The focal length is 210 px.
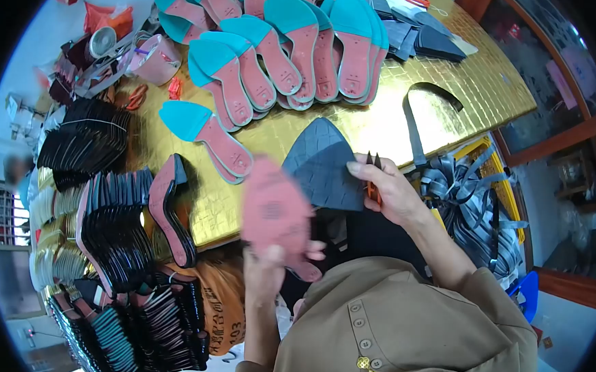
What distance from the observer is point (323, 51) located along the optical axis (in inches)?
12.91

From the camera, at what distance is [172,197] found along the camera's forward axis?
37.8cm

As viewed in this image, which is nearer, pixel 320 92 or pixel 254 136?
pixel 320 92

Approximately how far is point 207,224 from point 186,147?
0.191 metres

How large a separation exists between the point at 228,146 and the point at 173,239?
23.1 centimetres

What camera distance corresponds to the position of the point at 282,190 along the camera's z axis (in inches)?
8.56

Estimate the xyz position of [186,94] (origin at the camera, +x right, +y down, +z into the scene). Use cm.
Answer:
(-29.8, -25.0, 47.0)

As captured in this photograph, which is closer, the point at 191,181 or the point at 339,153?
the point at 339,153

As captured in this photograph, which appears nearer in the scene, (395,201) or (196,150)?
(395,201)

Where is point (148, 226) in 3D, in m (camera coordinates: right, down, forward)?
(-0.389, 0.099, 0.437)

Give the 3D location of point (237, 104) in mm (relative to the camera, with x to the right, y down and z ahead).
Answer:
(-122, -164, 391)

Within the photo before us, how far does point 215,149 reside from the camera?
0.394 m

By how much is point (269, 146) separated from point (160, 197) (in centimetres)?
24.9

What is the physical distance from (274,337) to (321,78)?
17.89 inches

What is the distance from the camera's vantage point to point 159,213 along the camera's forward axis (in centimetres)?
36.5

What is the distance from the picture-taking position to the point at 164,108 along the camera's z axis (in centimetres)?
37.7

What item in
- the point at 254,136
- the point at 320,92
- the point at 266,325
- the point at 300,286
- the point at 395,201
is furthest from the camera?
the point at 300,286

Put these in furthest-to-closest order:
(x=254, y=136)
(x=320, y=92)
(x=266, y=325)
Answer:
(x=254, y=136), (x=320, y=92), (x=266, y=325)

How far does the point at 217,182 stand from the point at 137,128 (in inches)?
15.42

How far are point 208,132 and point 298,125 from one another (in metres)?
0.190

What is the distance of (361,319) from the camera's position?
0.195m

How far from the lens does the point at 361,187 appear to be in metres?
0.291

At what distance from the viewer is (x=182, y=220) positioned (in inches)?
16.58
